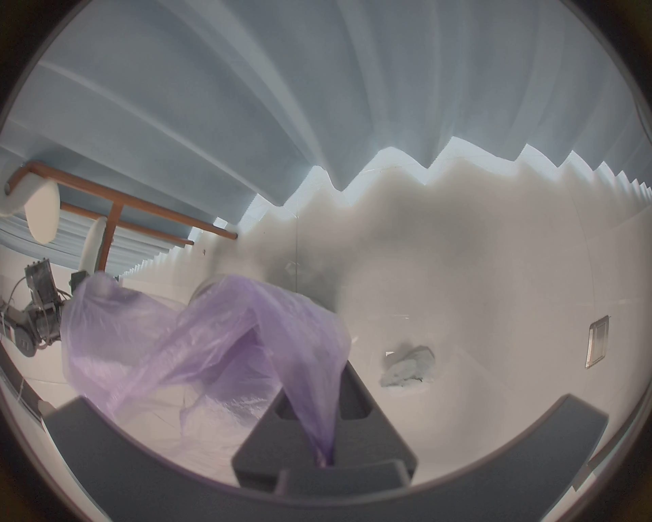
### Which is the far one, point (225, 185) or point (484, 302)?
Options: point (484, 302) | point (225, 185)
point (225, 185)

